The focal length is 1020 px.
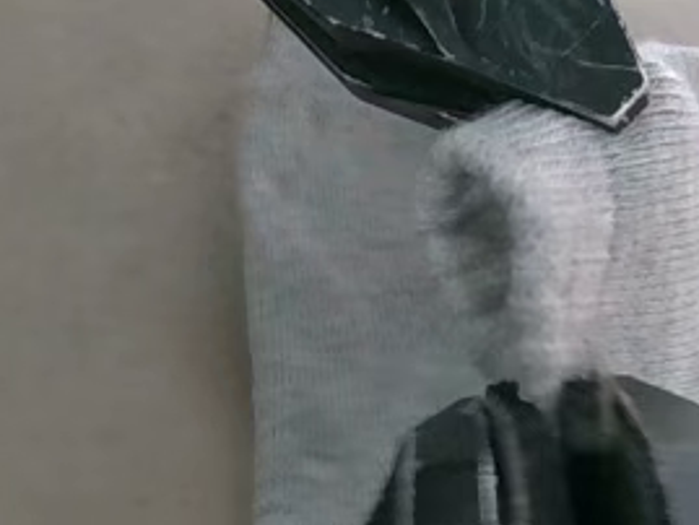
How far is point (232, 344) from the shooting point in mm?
174

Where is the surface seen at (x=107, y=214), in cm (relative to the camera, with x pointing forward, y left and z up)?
(19.7, 4.5, 0.9)

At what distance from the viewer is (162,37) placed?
23.2cm

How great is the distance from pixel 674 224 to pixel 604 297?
0.01m

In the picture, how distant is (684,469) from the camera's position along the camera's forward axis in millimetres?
70

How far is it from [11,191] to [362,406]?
0.09 metres

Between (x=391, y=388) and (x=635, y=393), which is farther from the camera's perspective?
(x=391, y=388)

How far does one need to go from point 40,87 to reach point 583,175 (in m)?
0.15

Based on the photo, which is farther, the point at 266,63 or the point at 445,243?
the point at 266,63

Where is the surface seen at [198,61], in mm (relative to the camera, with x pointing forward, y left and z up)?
(226, 32, 43)

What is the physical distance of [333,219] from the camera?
18.5 centimetres

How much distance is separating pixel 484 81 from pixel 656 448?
4.3 centimetres

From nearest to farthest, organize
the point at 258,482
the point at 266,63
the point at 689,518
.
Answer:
the point at 689,518 < the point at 258,482 < the point at 266,63

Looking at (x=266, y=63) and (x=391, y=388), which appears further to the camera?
(x=266, y=63)

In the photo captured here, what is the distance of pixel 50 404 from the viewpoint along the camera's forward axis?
16.9cm

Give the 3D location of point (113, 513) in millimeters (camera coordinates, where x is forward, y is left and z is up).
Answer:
(155, 35, -37)

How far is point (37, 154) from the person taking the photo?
0.21m

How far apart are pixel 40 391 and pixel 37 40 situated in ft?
0.32

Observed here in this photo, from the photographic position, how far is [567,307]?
0.09m

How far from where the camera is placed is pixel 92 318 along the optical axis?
18.0cm

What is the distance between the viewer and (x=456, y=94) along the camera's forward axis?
104mm

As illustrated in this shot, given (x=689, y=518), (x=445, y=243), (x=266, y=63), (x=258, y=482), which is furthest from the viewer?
(x=266, y=63)
